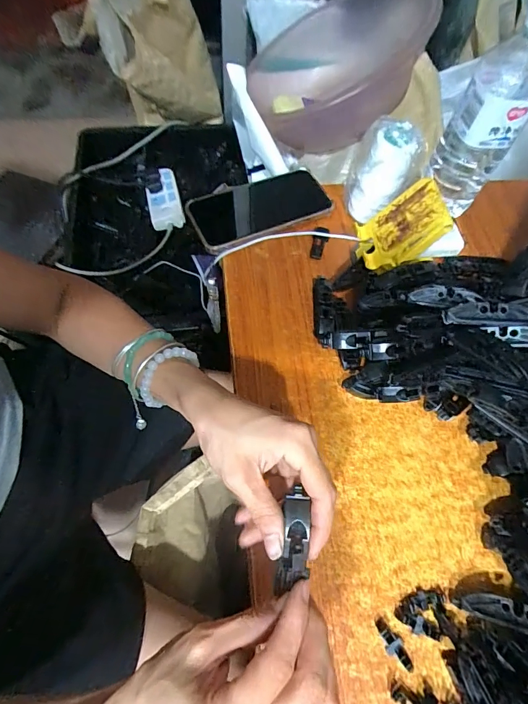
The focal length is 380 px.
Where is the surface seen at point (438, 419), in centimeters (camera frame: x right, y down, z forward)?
(16.8, 6.5, 36.6)

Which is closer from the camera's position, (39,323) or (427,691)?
(427,691)

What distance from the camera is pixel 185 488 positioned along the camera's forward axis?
52.2 centimetres

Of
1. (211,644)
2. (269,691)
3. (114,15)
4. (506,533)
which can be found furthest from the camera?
(114,15)

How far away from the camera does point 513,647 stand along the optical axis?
0.903ft

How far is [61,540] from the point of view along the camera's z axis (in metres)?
0.414

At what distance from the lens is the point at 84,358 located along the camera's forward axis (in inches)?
14.24

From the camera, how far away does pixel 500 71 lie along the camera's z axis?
15.16 inches

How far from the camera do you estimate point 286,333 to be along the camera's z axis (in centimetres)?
40.0

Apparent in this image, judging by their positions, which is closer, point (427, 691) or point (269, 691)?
point (269, 691)

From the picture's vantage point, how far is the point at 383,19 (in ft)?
2.657

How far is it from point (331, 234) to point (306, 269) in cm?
5.5

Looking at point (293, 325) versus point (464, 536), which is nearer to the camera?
point (464, 536)

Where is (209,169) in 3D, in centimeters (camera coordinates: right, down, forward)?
(-14.5, -48.9, 101.9)

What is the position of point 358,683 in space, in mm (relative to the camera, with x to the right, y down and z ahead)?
(68, 238, 273)

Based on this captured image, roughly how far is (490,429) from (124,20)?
99.3cm

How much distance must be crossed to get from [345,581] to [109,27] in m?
1.059

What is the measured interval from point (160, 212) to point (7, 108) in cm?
124.0

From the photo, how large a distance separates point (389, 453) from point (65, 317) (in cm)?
31.6

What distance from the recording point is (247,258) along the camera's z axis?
44.4 centimetres

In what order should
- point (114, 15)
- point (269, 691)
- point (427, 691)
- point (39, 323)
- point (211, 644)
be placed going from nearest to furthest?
point (269, 691), point (211, 644), point (427, 691), point (39, 323), point (114, 15)

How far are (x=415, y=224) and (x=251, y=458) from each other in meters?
0.286

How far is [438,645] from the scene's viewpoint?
0.287m
